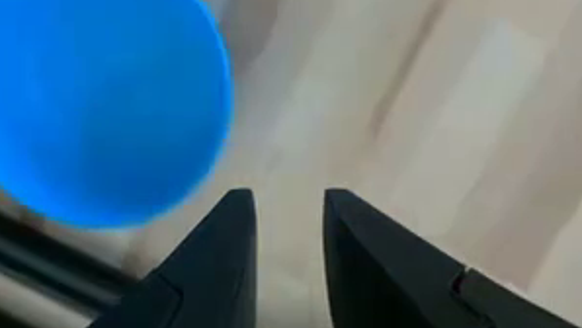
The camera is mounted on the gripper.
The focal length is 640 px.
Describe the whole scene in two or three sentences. A smooth, round, bright blue object, which looks like a bowl or plate, sits at the upper left on a pale wooden surface. Two dark gripper fingers reach in from the bottom edge with a gap between them, and a dark bar runs across the lower left corner. The picture is somewhat blurry.
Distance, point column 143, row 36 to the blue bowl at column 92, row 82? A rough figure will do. Best guess: 32 mm.
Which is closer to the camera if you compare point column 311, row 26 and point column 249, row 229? Point column 249, row 229 is closer to the camera.
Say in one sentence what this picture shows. A blurry close-up view past two dark gripper fingers shows a light wood surface with a round blue object, probably a bowl or plate, partly out of frame.
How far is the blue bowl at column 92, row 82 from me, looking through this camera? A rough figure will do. That's 275 mm.
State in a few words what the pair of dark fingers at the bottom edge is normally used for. Gripping and picking up objects.
